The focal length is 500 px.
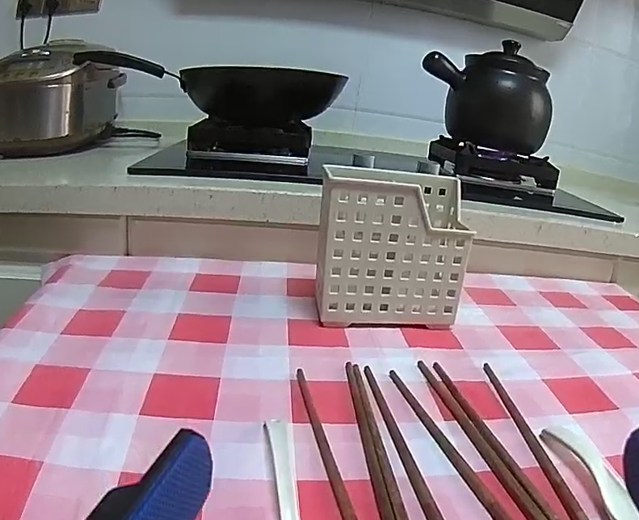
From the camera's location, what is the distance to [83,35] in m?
1.058

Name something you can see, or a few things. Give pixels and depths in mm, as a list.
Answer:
- white slotted holder (393, 255): 472 mm

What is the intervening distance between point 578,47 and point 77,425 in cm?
136.5

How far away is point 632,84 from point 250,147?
3.580 ft

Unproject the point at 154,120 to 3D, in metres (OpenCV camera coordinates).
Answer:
(-0.417, -0.343, 1.159)

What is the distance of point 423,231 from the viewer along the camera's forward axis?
462mm

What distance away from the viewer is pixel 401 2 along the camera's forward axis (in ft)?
3.351

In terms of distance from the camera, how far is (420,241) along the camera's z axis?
0.466 meters

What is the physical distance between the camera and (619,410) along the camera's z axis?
36.1cm

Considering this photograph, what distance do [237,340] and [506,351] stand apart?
26.0cm

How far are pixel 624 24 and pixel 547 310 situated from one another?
1061 millimetres

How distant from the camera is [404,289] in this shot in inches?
19.05

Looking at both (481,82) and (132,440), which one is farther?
(481,82)

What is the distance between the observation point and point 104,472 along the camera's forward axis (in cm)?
27.2

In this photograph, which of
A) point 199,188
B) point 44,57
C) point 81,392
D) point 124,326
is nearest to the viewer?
point 81,392

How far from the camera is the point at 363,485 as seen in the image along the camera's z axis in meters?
0.282

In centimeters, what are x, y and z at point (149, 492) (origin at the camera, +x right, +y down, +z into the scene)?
(-3.6, 4.5, 8.9)

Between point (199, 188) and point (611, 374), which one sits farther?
point (199, 188)
